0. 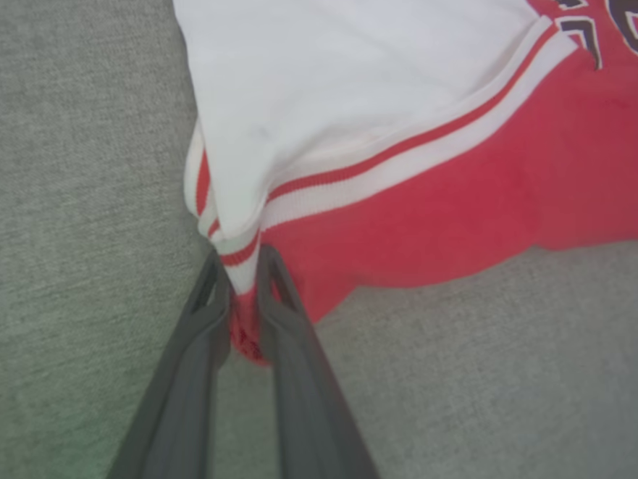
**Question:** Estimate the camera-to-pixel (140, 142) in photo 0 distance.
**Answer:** around 11cm

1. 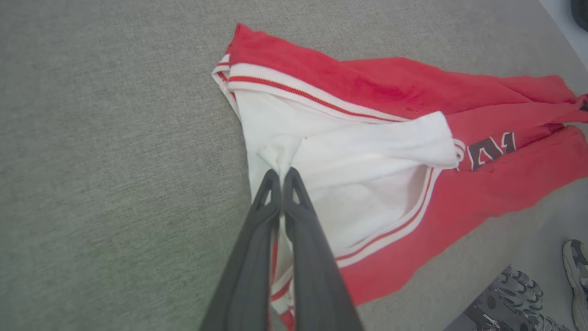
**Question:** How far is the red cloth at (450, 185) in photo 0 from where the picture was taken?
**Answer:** around 13cm

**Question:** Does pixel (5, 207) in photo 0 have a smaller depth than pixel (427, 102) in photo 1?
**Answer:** yep

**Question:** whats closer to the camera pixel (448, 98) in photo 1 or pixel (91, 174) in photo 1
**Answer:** pixel (91, 174) in photo 1

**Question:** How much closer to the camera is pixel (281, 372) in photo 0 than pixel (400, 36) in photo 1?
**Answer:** 16cm

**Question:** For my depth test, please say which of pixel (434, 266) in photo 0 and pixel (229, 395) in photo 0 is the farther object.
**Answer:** pixel (434, 266) in photo 0

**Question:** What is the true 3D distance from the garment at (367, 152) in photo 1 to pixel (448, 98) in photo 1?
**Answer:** around 12cm

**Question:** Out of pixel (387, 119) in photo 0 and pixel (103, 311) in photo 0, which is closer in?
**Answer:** pixel (103, 311) in photo 0

